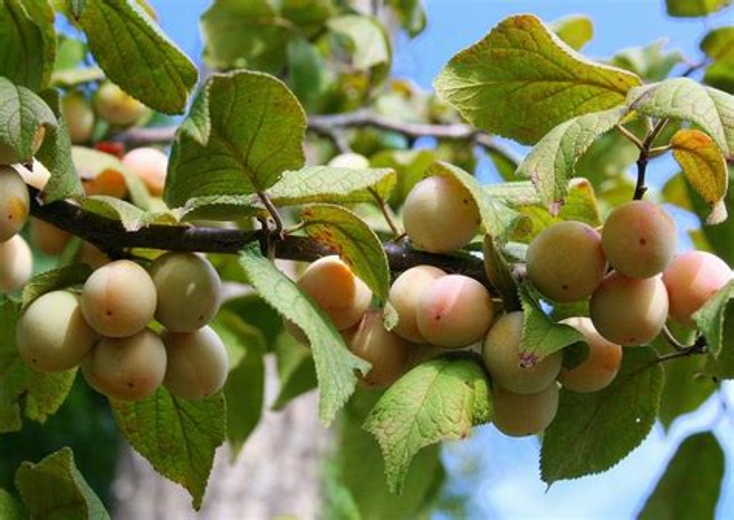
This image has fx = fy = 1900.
Q: Looking at the cluster of plum near <127, 331>, how wide is it? A rough figure will do. Tell me briefly.
A: 6 centimetres wide.
Q: What would a ruler say the green leaf near <528, 81> is, lengthwise? A rough figure will do. Answer in a sentence.
A: It comes to about 6 centimetres.
Q: Quick check: width of the green leaf near <528, 81>? A rough figure will do. Answer in a sentence.
A: I'd put it at 4 centimetres.
Q: Does the green unripe plum near <127, 366> have a width larger than 5 centimetres? True or false?
A: false
